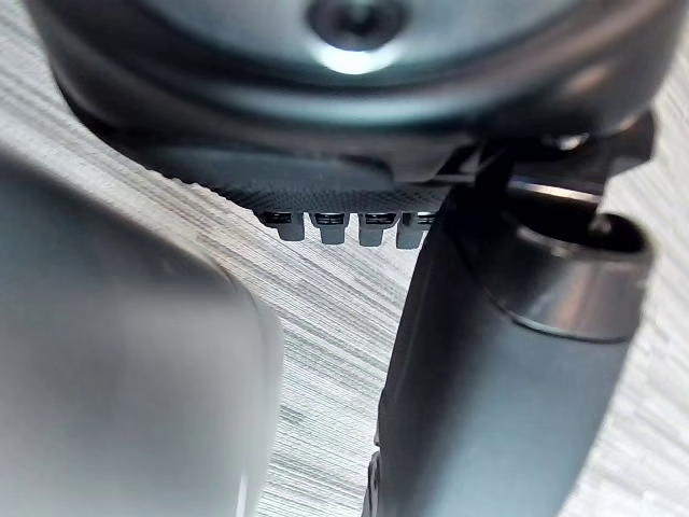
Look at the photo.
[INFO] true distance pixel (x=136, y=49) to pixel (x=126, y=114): 10 millimetres
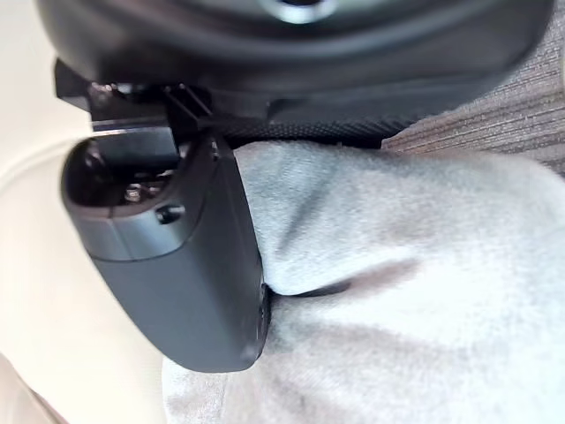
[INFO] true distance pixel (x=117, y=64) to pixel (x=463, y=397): 128 millimetres
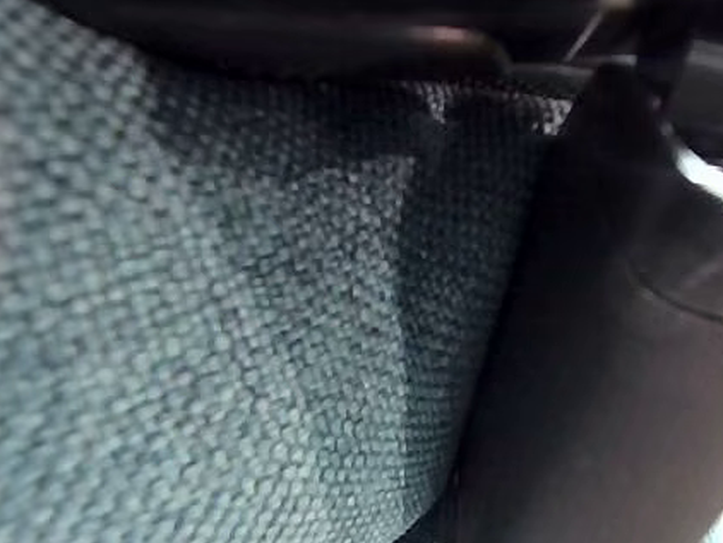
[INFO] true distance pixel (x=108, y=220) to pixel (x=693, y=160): 54 millimetres
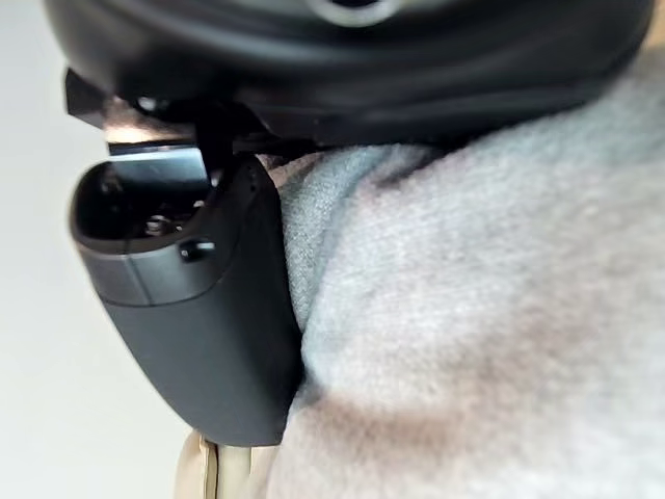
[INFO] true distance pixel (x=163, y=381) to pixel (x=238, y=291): 34 millimetres
